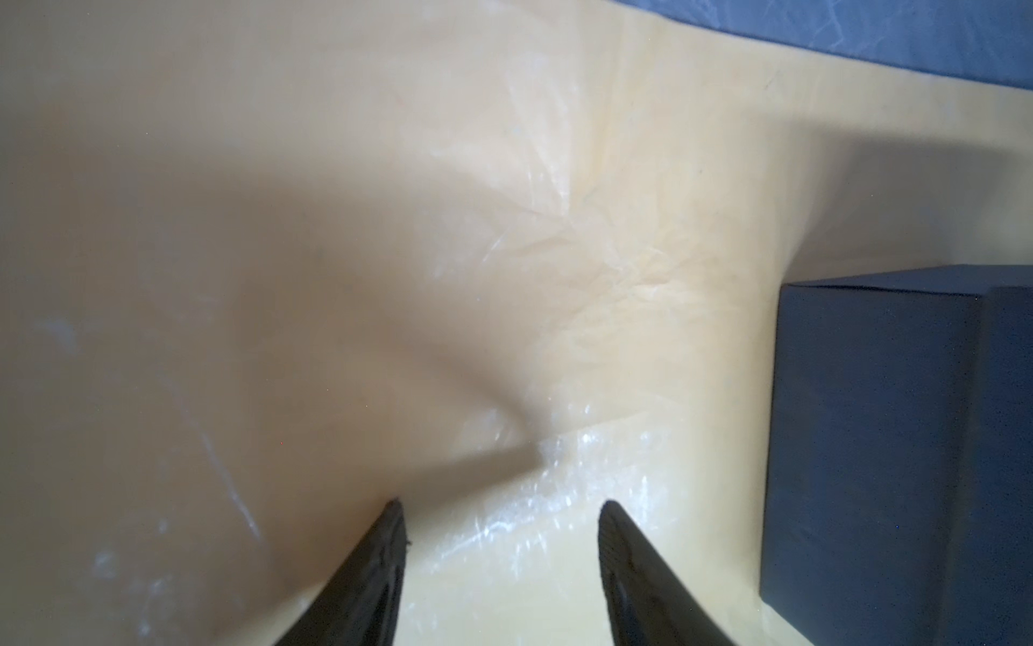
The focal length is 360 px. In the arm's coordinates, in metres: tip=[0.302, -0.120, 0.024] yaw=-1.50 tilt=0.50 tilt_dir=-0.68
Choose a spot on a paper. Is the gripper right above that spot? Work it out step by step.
Paper: pixel (391, 224)
Where the gripper would land: (492, 498)
Gap right in the picture ≈ -0.025 m
Gap up in the picture ≈ 0.072 m
Picture right, in the arm's axes = (cos(yaw), sin(yaw)) = (cos(-1.50), sin(-1.50)) = (0.071, -0.997)
Picture up, in the arm's axes = (-sin(yaw), cos(yaw)) = (0.997, 0.071)
Move = gap right × picture right + gap up × picture up = -0.025 × (0.071, -0.997) + 0.072 × (0.997, 0.071) = (0.070, 0.030) m
Target = tip + move = (0.302, -0.120) + (0.070, 0.030) = (0.372, -0.090) m
Distance to move = √(0.070² + 0.030²) = 0.076 m
Lined up (within 0.02 m)? 0.076 ≥ 0.02, so no
